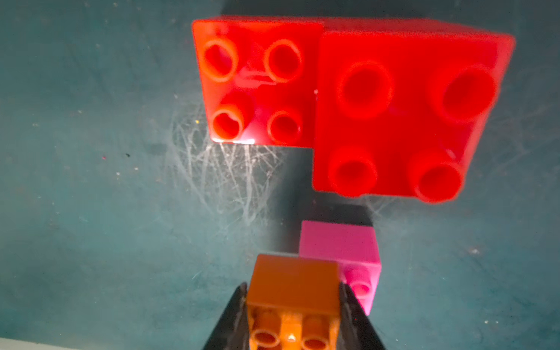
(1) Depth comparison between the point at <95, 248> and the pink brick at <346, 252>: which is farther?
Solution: The point at <95, 248>
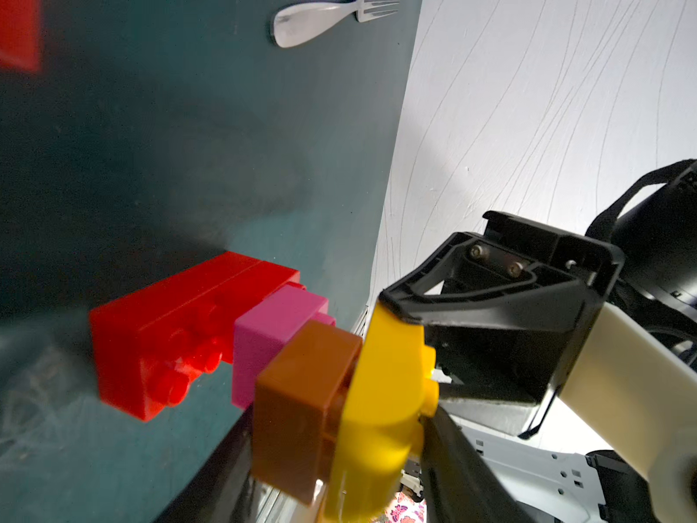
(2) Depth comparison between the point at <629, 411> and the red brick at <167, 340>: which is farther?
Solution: The point at <629, 411>
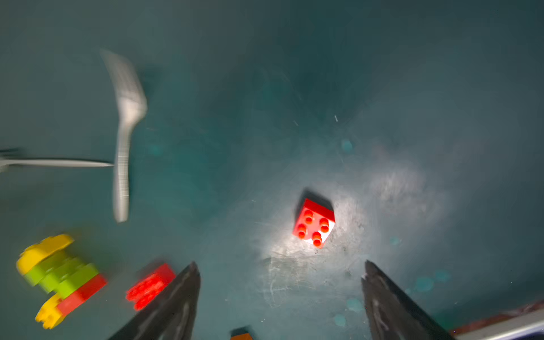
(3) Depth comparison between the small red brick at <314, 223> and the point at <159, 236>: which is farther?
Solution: The point at <159, 236>
